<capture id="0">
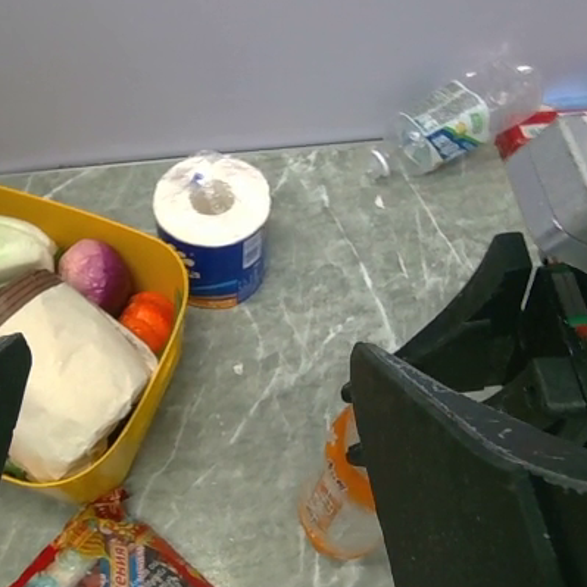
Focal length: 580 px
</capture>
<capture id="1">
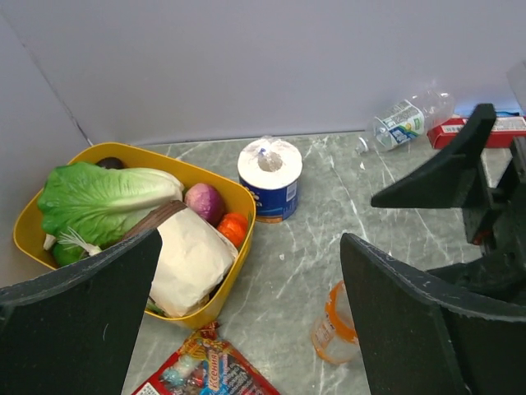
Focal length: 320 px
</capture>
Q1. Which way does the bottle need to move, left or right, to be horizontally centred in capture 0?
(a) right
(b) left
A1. (b)

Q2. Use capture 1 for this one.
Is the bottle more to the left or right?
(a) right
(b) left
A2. (a)

